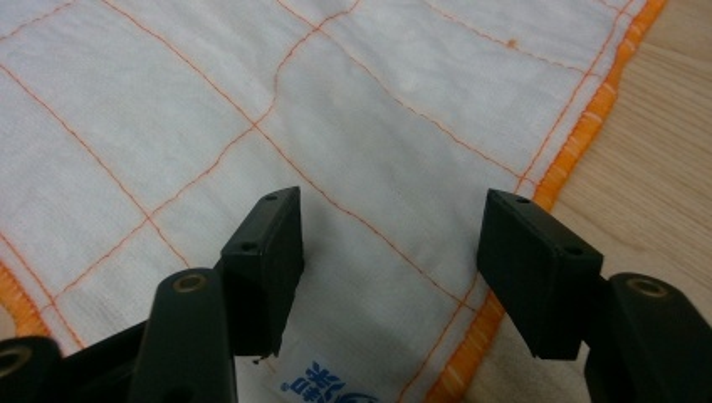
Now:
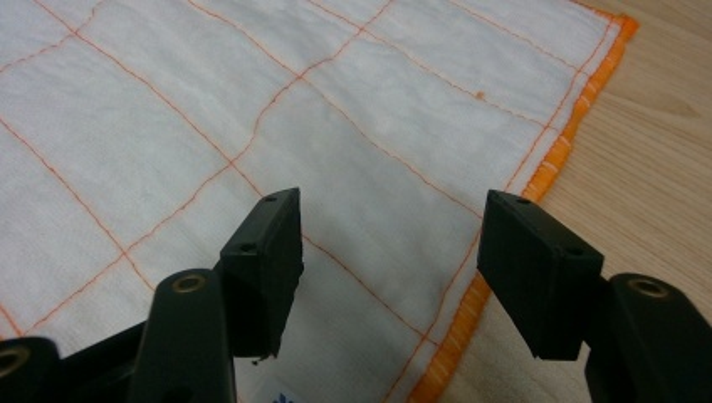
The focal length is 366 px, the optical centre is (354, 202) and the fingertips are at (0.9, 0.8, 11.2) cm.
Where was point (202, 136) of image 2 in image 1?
[223, 97]
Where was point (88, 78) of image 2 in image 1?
[103, 37]
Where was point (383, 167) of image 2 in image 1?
[411, 125]
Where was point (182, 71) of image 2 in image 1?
[197, 26]
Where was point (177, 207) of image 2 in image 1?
[201, 171]
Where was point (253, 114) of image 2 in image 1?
[271, 70]
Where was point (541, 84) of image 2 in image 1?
[579, 28]
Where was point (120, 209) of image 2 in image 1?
[142, 173]
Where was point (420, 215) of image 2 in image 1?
[452, 175]
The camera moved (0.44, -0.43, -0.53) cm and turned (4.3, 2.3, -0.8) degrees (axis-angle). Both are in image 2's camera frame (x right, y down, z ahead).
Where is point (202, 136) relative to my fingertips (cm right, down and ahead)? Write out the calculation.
In image 1: (223, 97)
Lens distortion: small, but there's too little parallax to triangulate reliably
Depth ≈ 13.6 cm
Right of the camera = (x - centre x) × depth / focal length = (202 - 354) × 13.6 / 366 = -5.6 cm
Down from the camera = (y - centre y) × depth / focal length = (136 - 202) × 13.6 / 366 = -2.5 cm
Offset = (right, down, depth) - fingertips = (-5.6, -2.5, 13.6) - (0.9, 0.8, 11.2) = (-6.5, -3.3, 2.4) cm
Between the fingers? no
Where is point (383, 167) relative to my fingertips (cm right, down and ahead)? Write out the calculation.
In image 1: (411, 125)
Lens distortion: small
Corrected for the turn = (411, 125) rotated by (-4.3, -2.3, 0.8) degrees = (396, 154)
Parallax in x = 396 - 383 = 13 px
Pixels from centre = 396 - 354 = 42 px
Depth = (focal length × move right - pixels from centre × move ahead) / parallax = (366 × 0.44 - 42 × (-0.53)) / 13 = (161.04 - (-22.26)) / 13 = 183.3 / 13 = 14.1 cm
Right of the camera = (x - centre x) × depth / focal length = (383 - 354) × 14.1 / 366 = 1.1 cm
Down from the camera = (y - centre y) × depth / focal length = (167 - 202) × 14.1 / 366 = -1.3 cm
Offset = (right, down, depth) - fingertips = (1.1, -1.3, 14.1) - (0.9, 0.8, 11.2) = (0.2, -2.1, 2.9) cm
Between the fingers? no
